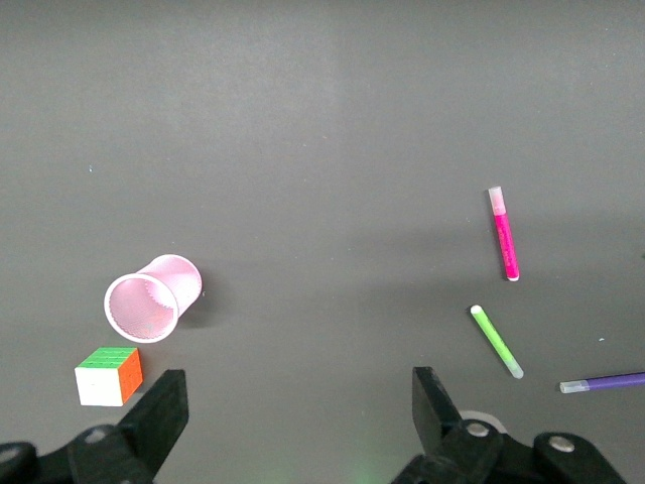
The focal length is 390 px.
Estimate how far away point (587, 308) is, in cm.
54.3
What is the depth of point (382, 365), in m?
0.581
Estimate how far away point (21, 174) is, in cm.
53.1
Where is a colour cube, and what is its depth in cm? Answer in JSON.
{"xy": [107, 376], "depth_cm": 53.9}
